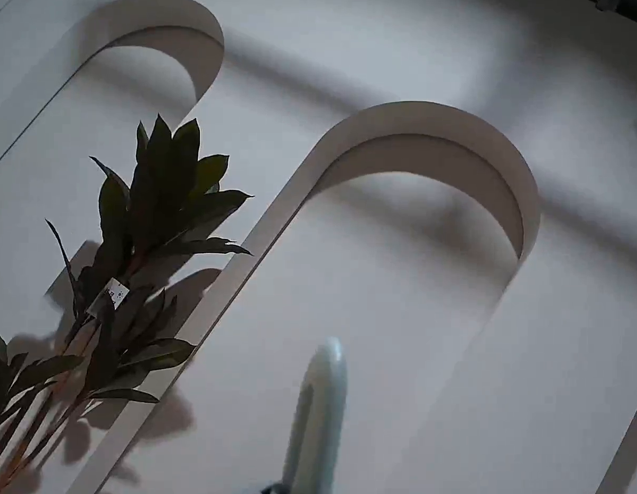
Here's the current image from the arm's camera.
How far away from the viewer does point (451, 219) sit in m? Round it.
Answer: 1.9 metres.
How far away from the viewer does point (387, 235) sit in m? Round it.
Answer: 1.9 metres.
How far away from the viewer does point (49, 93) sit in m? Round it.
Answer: 2.3 metres.
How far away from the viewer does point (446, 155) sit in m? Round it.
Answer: 2.0 metres.
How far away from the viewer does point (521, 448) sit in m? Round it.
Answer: 1.4 metres.
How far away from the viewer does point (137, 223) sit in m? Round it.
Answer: 1.5 metres.
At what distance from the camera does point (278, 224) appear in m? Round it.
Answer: 1.9 metres.
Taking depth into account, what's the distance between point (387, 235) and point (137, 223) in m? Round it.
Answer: 0.9 metres.
